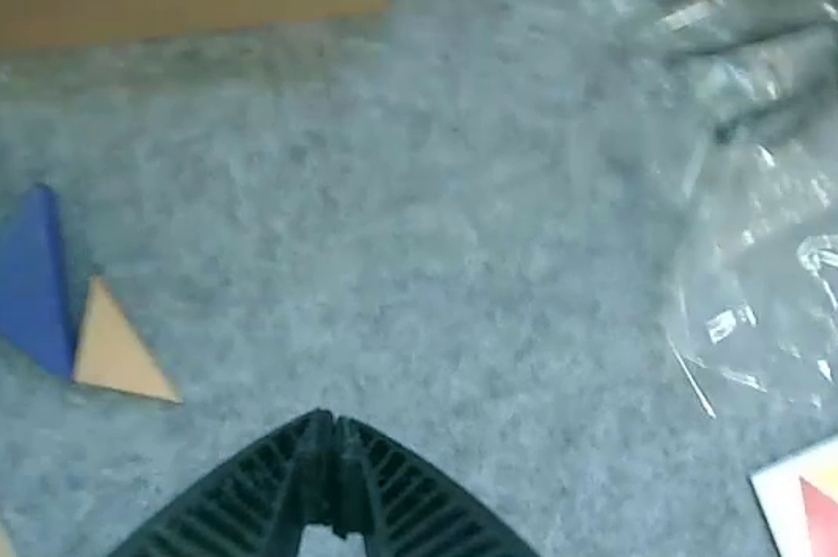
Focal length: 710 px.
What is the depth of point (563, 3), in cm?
26.5
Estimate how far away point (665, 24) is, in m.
0.266
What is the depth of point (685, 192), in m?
0.263
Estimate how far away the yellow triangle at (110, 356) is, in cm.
23.4
